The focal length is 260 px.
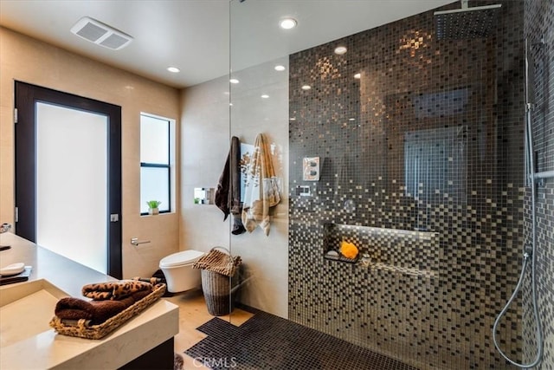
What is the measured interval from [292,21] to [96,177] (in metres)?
2.53

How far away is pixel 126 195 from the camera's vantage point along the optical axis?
298 centimetres

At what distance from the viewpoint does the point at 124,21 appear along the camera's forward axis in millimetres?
2043

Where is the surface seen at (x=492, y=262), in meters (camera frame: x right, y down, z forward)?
(1.42, 0.51, 1.70)

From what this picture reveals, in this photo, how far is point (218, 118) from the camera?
3.17 metres

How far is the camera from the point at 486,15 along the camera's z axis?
1646 mm

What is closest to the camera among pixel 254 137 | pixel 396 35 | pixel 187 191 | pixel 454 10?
pixel 454 10

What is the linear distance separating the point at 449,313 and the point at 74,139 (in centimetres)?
366

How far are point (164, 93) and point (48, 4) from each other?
1.54 metres

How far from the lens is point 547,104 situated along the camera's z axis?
130 centimetres

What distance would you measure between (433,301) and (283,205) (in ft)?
4.69

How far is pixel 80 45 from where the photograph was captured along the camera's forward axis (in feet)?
7.85

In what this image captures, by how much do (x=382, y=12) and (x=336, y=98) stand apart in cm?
68

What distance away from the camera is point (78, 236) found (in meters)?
2.69

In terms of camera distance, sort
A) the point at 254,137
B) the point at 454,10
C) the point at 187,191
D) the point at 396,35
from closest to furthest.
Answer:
the point at 454,10
the point at 396,35
the point at 254,137
the point at 187,191

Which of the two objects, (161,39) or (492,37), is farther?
(161,39)

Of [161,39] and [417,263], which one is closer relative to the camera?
[417,263]

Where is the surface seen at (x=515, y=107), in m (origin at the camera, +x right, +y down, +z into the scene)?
(1.50, -0.49, 1.62)

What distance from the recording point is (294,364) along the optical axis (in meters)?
1.95

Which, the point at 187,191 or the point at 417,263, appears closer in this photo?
the point at 417,263

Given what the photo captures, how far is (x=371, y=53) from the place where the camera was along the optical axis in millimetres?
2107

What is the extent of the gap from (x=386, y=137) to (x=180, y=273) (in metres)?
2.50

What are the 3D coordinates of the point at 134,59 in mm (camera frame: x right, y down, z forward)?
(-1474, -1299, 2670)
